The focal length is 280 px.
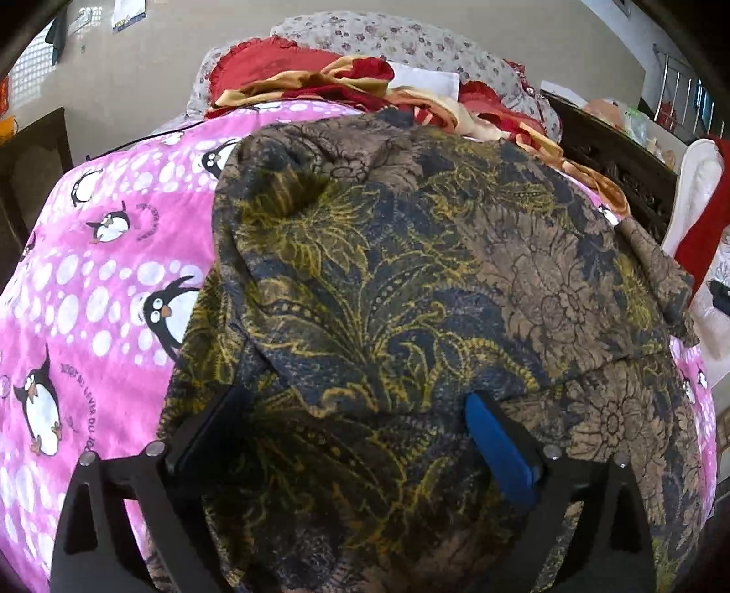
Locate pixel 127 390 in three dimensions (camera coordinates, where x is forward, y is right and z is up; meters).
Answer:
(0.091, -0.100, -0.035)

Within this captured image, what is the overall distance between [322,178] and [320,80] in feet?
0.689

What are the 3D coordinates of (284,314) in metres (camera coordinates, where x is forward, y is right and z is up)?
(0.110, -0.027, -0.001)

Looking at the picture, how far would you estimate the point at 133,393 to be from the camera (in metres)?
0.091

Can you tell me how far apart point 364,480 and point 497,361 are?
7.9 cm

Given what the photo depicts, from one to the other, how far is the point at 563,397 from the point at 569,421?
0.57 inches

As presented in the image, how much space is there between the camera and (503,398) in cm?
10.8

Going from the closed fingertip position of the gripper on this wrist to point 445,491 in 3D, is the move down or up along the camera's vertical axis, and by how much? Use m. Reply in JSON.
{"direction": "down", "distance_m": 0.032}

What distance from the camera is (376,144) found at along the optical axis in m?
0.184

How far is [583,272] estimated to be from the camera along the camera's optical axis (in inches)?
6.37

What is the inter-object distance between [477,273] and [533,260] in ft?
0.188

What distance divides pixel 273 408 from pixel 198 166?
0.648ft

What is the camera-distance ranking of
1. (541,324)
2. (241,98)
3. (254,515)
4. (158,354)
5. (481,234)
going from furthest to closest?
(241,98) > (481,234) > (541,324) > (158,354) > (254,515)

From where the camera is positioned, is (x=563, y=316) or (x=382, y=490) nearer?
(x=382, y=490)

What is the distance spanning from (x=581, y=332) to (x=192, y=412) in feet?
0.712

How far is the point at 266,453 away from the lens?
0.292 feet

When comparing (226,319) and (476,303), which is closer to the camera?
(226,319)

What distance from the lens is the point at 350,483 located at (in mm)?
85

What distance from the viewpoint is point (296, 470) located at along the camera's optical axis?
0.284 feet

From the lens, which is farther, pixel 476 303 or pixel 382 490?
pixel 476 303

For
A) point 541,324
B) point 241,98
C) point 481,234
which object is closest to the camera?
point 541,324

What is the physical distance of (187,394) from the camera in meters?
0.091

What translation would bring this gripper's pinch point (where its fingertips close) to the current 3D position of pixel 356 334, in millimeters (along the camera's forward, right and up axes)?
(-11, 2, 25)

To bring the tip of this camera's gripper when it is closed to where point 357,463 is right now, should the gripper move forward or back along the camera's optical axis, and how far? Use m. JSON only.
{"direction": "back", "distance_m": 0.041}

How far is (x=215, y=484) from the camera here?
74 mm

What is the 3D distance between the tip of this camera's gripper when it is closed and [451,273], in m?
0.080

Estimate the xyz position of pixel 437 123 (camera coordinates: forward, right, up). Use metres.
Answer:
(0.266, 0.100, 0.224)
